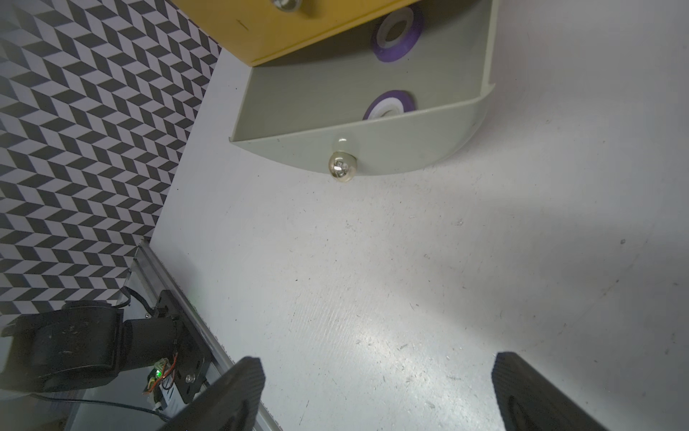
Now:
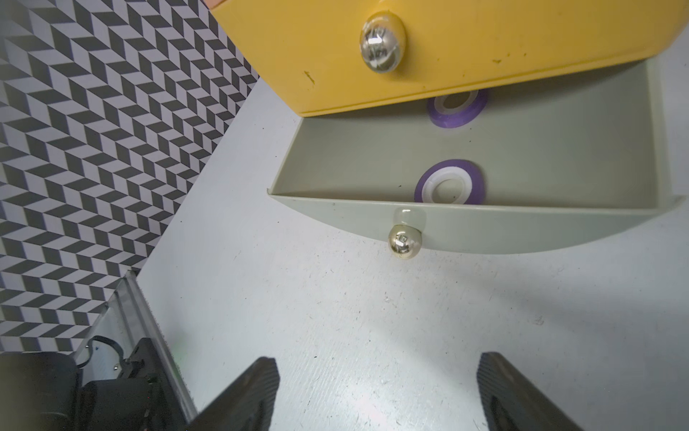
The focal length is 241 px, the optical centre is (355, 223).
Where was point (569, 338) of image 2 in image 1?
[481, 232]
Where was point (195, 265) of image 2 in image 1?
[195, 225]
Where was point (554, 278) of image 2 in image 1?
[474, 186]
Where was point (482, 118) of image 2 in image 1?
[419, 47]
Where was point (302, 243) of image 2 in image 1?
[279, 191]
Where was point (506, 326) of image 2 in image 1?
[436, 231]
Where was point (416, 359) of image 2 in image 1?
[370, 268]
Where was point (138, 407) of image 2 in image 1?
[168, 338]
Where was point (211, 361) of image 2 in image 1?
[218, 297]
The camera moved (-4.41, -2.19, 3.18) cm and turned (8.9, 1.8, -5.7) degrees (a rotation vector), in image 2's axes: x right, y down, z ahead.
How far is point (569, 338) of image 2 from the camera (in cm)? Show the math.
In image 1: (481, 232)
Lens distortion: small, but non-square pixels can throw off triangulation
Depth ≈ 14.5 cm
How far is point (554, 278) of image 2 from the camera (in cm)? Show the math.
In image 1: (474, 186)
Lens distortion: small
With the camera's turn undone = (474, 186) rotated by (-8.9, -1.8, 5.7) degrees = (465, 235)
Parallax in x = 465 − 554 = -89 px
Pixels from centre = 465 − 355 = 110 px
Depth = (focal length × move right − pixels from centre × move ahead) / parallax = (241 × (-4.41) − 110 × 3.18) / (-89) = (-1062.81 − 349.8) / (-89) = -1412.61 / (-89) = 15.9 cm
